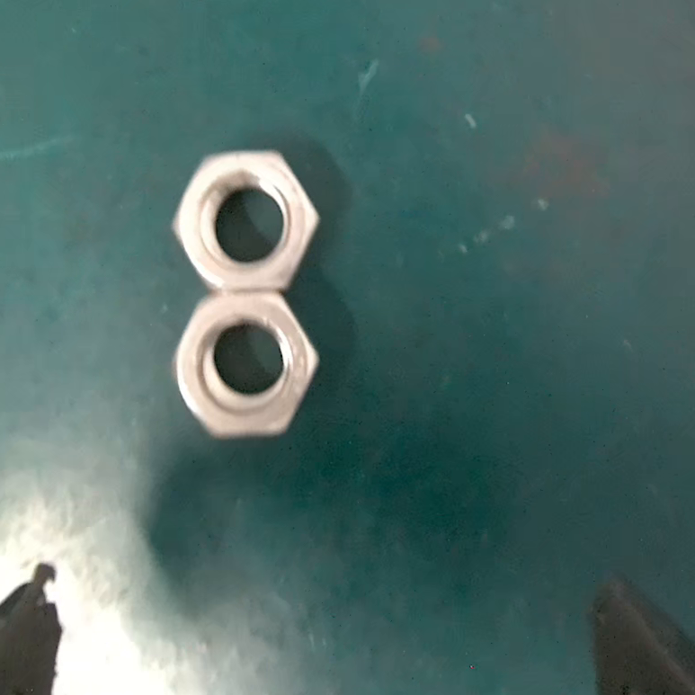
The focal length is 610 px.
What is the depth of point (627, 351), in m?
0.12
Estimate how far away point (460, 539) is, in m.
0.12
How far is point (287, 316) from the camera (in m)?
0.11
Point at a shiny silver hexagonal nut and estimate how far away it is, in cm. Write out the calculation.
Position in the image: (236, 414)
Endpoints: (174, 364), (316, 364)
Size in pixels = 316 - 174 = 142 px
Real size: about 2.5 cm
Depth = focal length * real size / size in pixels = 610 * 2.5 / 142 = 10.7 cm
